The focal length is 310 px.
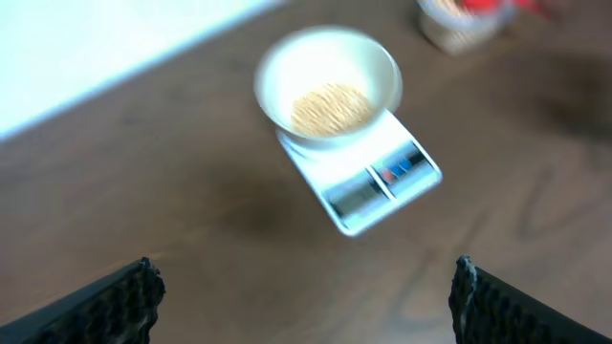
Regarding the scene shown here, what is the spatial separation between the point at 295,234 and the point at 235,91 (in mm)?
266

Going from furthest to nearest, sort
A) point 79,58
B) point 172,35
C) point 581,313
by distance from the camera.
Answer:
point 172,35 → point 79,58 → point 581,313

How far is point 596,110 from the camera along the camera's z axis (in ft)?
1.408

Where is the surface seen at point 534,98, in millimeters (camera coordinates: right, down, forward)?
(328, -107, 448)

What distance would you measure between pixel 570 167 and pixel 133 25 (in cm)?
67.5

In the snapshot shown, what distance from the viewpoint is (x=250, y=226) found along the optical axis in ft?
1.335

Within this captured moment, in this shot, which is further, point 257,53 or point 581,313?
point 257,53

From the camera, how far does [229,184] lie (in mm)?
438

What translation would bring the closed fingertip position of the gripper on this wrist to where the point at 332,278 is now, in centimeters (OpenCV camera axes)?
(2.9, 9.2, 27.3)

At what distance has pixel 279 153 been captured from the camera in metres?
0.452

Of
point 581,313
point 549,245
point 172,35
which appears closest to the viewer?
point 581,313

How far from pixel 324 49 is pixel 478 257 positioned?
325mm

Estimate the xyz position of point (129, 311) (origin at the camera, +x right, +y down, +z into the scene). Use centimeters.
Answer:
(-4.9, 3.8, 8.4)

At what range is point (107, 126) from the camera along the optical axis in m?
0.510

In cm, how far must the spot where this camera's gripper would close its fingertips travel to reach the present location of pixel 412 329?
30.0

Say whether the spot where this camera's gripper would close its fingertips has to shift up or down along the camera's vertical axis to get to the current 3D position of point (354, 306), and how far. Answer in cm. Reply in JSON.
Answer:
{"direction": "down", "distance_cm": 11.9}

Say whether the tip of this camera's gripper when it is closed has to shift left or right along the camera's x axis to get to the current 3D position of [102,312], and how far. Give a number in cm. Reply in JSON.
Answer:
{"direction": "left", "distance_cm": 4.8}

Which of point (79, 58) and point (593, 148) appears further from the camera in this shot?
point (79, 58)

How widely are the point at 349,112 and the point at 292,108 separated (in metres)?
0.079

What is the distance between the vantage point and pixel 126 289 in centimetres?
8.2

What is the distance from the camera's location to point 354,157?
0.411 meters

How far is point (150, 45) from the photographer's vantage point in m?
0.541

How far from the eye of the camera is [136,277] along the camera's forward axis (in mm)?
87

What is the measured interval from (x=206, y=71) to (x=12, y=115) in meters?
0.320

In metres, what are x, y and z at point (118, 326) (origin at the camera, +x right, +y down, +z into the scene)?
(-0.050, 0.040, 0.080)

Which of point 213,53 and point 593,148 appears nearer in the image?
point 593,148

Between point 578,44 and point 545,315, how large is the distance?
606 mm
